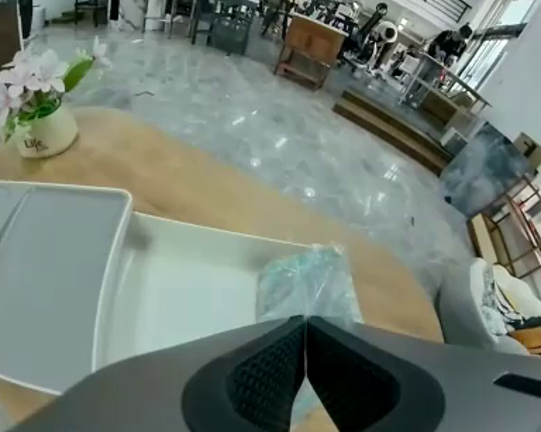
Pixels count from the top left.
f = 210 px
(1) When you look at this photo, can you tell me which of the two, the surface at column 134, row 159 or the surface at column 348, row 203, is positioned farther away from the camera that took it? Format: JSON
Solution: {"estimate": "surface at column 348, row 203"}
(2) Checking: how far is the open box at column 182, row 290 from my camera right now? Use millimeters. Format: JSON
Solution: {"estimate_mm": 243}
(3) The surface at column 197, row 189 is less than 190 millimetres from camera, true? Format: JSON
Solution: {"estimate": false}
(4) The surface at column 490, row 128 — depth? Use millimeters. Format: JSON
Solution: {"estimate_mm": 1295}
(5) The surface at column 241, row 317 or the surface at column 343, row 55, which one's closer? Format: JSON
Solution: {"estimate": "surface at column 241, row 317"}
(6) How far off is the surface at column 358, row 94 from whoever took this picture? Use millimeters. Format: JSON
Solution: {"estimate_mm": 2234}
